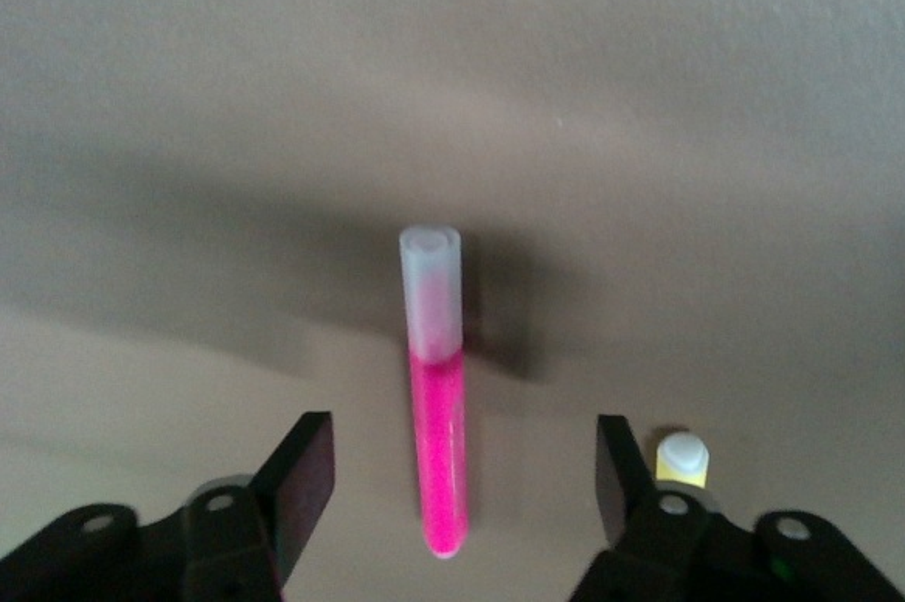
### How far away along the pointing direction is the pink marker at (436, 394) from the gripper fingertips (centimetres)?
around 1.1 cm

